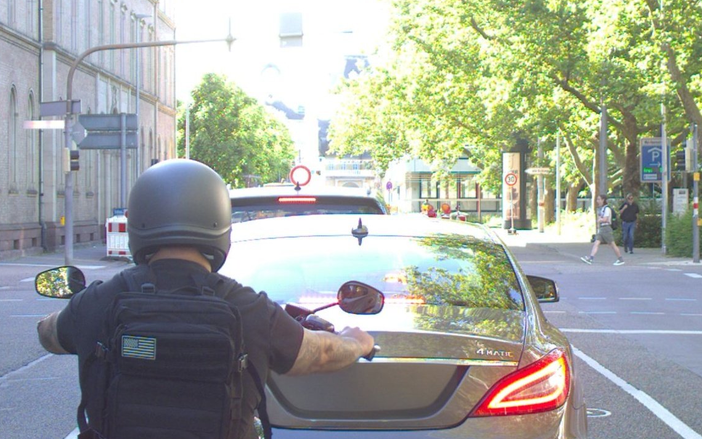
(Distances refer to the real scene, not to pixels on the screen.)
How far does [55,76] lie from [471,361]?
5299 cm

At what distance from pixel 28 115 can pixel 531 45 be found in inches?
853

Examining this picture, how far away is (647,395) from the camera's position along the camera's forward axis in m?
16.4

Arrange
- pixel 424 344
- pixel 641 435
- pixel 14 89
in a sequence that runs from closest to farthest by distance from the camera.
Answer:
pixel 424 344 < pixel 641 435 < pixel 14 89

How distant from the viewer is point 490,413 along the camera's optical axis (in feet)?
26.2

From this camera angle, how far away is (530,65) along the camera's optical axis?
7284 centimetres

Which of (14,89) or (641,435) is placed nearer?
(641,435)

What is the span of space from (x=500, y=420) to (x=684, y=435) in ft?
19.7

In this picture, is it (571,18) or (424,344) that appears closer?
(424,344)

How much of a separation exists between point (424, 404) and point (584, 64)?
62405 millimetres

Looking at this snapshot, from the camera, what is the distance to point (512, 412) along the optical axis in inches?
310

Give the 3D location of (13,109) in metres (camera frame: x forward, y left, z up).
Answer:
(53.89, 8.59, 2.78)

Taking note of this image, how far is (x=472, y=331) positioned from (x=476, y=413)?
1.07ft

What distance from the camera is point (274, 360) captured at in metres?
5.05

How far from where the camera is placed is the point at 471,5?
7689 cm

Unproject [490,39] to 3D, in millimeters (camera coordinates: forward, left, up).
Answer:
(76825, -5078, 6489)

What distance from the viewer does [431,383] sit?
7973mm

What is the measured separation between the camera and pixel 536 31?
72.4m

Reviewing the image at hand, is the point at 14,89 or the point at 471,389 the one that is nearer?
the point at 471,389

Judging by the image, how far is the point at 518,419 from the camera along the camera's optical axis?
314 inches

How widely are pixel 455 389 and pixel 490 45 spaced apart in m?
69.1

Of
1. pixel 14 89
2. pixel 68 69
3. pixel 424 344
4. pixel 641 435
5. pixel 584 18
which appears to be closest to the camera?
pixel 424 344

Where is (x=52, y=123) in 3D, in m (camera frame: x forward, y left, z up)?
(52.17, 7.37, 2.36)
